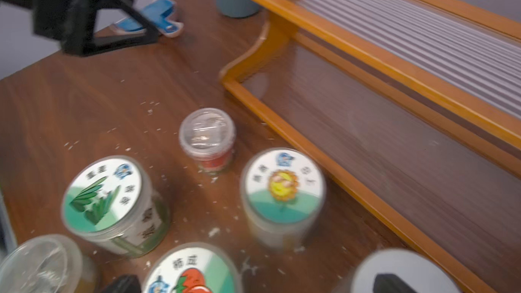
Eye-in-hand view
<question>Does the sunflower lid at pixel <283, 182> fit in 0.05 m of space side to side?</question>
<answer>Nope</answer>
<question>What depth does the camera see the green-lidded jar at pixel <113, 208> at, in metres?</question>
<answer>0.260 m</answer>
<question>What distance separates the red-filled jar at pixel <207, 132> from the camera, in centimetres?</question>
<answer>33.9 cm</answer>
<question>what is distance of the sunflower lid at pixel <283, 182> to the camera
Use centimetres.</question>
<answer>26.3 cm</answer>
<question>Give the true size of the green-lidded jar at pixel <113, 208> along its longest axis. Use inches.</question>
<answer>4.7 in</answer>
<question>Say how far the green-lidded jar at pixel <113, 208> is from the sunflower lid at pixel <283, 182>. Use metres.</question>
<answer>0.176 m</answer>
